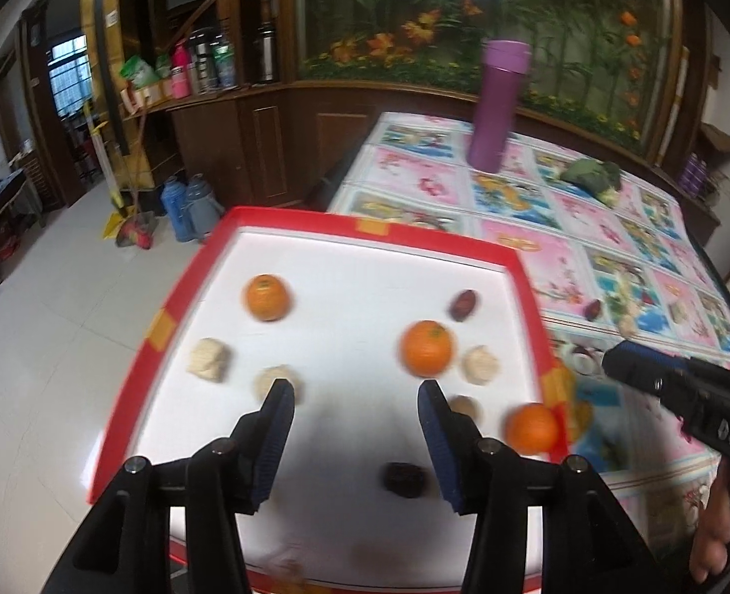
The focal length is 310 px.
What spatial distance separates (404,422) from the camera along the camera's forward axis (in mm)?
171

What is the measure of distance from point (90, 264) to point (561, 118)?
2761mm

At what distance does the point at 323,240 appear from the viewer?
27.6 cm

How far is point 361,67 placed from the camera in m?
1.085

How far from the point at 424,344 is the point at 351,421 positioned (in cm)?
6.1

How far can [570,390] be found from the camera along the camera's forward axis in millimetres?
195

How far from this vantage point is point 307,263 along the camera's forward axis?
255 millimetres

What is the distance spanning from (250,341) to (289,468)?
0.293 feet

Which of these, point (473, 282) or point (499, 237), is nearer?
point (473, 282)

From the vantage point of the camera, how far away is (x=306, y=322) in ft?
0.700

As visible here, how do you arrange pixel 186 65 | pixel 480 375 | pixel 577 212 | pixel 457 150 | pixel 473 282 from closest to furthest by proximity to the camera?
1. pixel 480 375
2. pixel 473 282
3. pixel 577 212
4. pixel 457 150
5. pixel 186 65

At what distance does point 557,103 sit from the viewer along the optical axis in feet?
3.266

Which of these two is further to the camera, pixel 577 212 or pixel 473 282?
pixel 577 212

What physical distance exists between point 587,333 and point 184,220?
5.630 feet

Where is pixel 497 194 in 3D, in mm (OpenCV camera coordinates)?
(186, -144, 391)

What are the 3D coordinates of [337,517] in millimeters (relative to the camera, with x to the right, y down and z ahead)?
(-13, 115, 131)

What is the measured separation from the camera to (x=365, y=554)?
0.119m

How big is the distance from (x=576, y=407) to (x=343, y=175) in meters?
0.363

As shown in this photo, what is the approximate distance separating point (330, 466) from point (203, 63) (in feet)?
6.048

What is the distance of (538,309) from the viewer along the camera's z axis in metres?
0.211

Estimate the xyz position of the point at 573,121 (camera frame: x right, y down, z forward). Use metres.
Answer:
(0.954, -0.807, 1.006)

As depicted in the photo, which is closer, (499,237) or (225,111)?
(499,237)

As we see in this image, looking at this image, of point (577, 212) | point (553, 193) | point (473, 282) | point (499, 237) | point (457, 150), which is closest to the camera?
point (473, 282)
